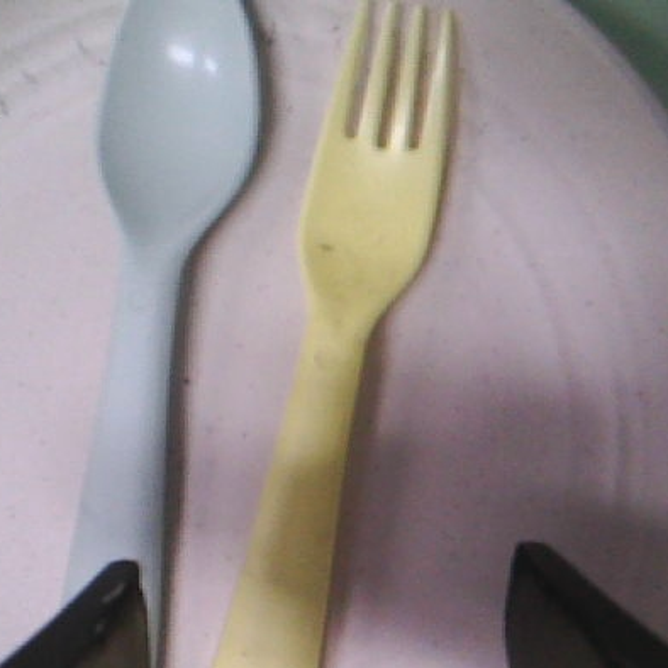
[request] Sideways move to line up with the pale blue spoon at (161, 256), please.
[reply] 33 mm left
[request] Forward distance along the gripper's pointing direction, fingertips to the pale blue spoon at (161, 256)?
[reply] approx. 57 mm
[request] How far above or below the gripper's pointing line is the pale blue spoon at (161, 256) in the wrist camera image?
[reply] 39 mm up
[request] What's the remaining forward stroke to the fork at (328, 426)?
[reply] approx. 44 mm
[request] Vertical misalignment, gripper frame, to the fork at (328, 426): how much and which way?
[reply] 10 mm up
